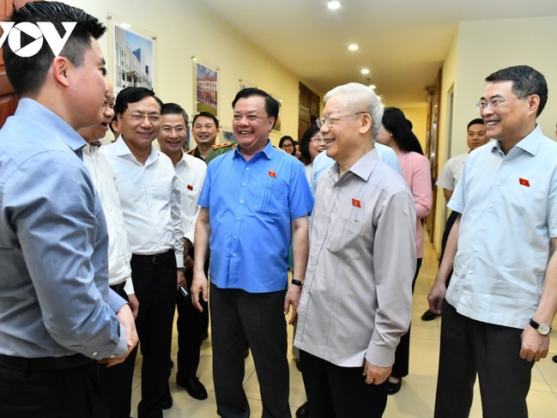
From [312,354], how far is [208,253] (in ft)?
4.50

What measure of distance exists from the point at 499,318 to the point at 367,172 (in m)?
0.73

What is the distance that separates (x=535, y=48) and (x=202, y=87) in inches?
164

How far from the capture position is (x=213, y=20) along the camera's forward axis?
16.9 ft

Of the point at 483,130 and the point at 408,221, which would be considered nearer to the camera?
the point at 408,221

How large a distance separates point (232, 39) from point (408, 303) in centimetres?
522

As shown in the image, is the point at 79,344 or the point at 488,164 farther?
the point at 488,164

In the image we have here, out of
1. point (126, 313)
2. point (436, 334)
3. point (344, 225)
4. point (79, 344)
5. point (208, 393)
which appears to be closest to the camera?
point (79, 344)

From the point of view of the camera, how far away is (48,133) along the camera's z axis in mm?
922

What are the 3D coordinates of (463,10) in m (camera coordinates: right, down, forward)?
(2.22, -2.39, 5.07)

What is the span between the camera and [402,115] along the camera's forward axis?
284 cm

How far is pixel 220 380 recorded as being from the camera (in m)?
2.10

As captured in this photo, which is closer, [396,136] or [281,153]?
[281,153]

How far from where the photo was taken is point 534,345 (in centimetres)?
146

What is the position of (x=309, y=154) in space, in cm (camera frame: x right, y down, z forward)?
(28, -50, 386)

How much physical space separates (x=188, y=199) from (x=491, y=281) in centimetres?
193

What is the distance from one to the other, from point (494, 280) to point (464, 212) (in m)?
0.32

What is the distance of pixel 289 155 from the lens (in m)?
2.10

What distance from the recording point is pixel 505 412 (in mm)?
1570

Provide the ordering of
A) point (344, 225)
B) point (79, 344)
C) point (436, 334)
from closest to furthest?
point (79, 344) → point (344, 225) → point (436, 334)

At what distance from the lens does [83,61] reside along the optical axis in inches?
39.5

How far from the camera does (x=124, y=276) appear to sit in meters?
1.74

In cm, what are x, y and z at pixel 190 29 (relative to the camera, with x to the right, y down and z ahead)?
(-99, -200, 460)
